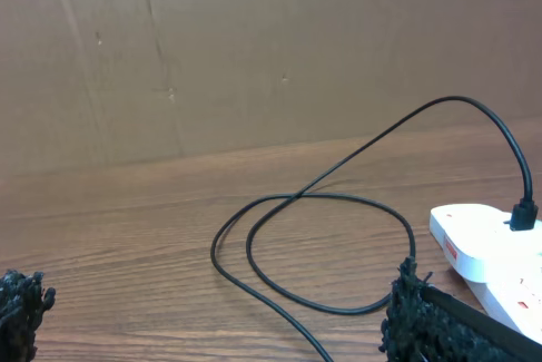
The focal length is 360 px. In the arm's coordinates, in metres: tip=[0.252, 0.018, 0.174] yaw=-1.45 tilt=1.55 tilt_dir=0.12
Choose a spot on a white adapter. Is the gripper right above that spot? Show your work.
White adapter: pixel (504, 260)
Where the gripper would land: below the image
Offset right in the image: about 0.190 m
Offset up in the image: about 0.136 m
Image right, in the arm's axes = (cos(yaw), sin(yaw)) = (cos(-1.45), sin(-1.45)) = (0.121, -0.993)
Image up, in the arm's axes = (-sin(yaw), cos(yaw)) = (0.993, 0.121)
Move = offset right * image right + offset up * image up = 0.190 * (0.121, -0.993) + 0.136 * (0.993, 0.121) = (0.158, -0.172) m
New position = tip + move = (0.252, 0.018) + (0.158, -0.172) = (0.410, -0.154) m
Distance to move = sqrt(0.158^2 + (-0.172)^2) = 0.234 m
Lined up (within 0.02 m)? 0.234 >= 0.02, so no
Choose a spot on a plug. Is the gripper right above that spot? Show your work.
Plug: pixel (524, 215)
Where the gripper would land: below the image
Offset right in the image: about 0.211 m
Offset up in the image: about 0.153 m
Image right, in the arm's axes = (cos(yaw), sin(yaw)) = (cos(-1.45), sin(-1.45)) = (0.121, -0.993)
Image up, in the arm's axes = (-sin(yaw), cos(yaw)) = (0.993, 0.121)
Move = offset right * image right + offset up * image up = 0.211 * (0.121, -0.993) + 0.153 * (0.993, 0.121) = (0.177, -0.191) m
New position = tip + move = (0.252, 0.018) + (0.177, -0.191) = (0.429, -0.173) m
Distance to move = sqrt(0.177^2 + (-0.191)^2) = 0.260 m
Lined up (within 0.02 m)? 0.260 >= 0.02, so no
